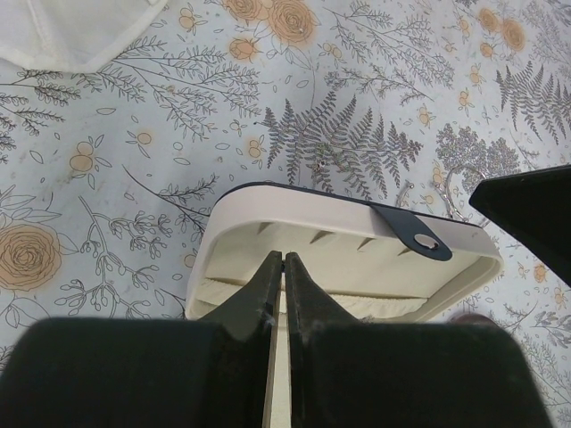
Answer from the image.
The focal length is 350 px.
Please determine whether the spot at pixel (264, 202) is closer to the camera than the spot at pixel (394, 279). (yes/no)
Yes

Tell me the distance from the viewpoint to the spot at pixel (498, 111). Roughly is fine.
Roughly 38 centimeters.

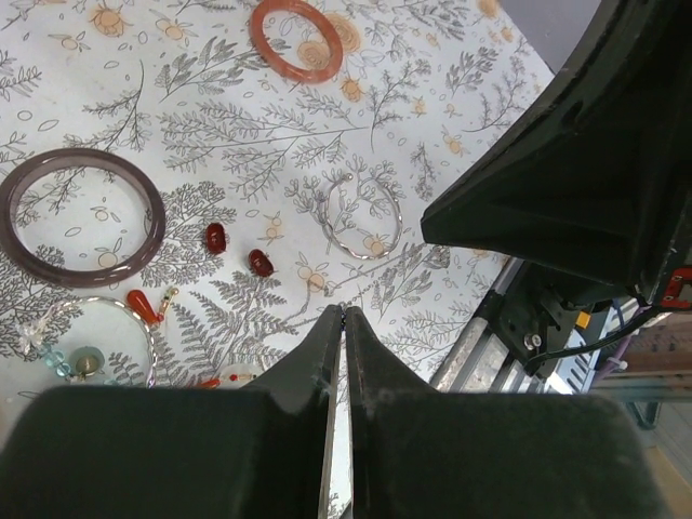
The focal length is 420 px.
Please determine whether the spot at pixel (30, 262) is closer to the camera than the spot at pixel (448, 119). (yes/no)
Yes

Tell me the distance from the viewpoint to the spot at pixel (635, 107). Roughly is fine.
Roughly 11 centimeters.

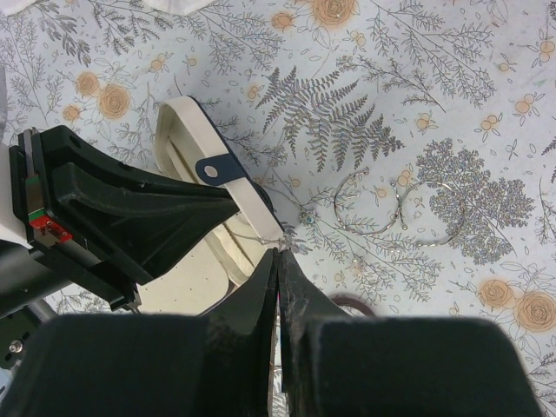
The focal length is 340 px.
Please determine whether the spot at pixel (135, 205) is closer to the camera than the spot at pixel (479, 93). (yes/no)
Yes

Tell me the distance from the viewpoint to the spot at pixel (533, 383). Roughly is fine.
Roughly 33 centimeters.

